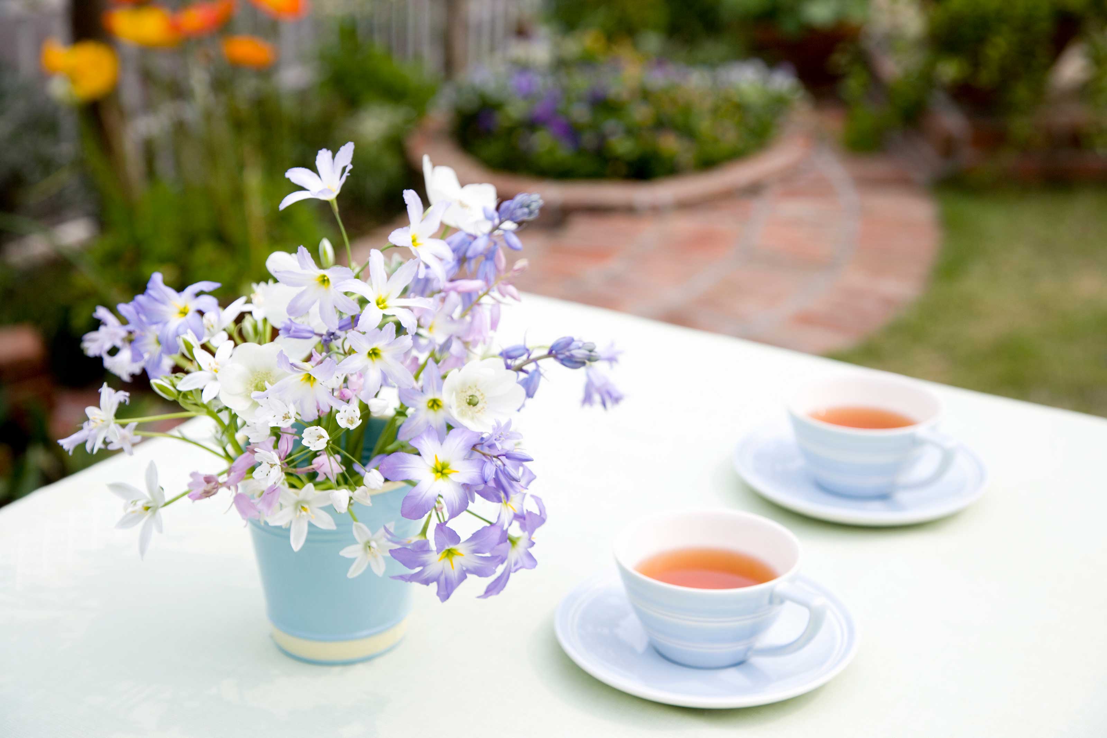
**Question:** How far is it from the blue flower pot at (326, 586) over to the saucer at (673, 683)?
**Answer:** 180 millimeters.

**Question:** Looking at this photo, what's the depth of point (762, 447)?
**Answer:** 1063 millimeters.

**Question:** What's the range from the camera to the blue flower pot?
**Answer:** 846 millimeters.

**Question:** Quick one: depth of the teacup at (714, 610)?
**Answer:** 814 millimeters.

**Question:** The flower bouquet at (352, 413) and point (762, 447): distance?
**Answer:** 390 millimeters.

**Question:** Let me check the distance from point (1017, 441) to the teacup at (714, 610).
**Answer:** 365 millimeters.

**Question:** Q: distance between point (634, 479) and point (219, 524)?
**Answer:** 253 millimeters.

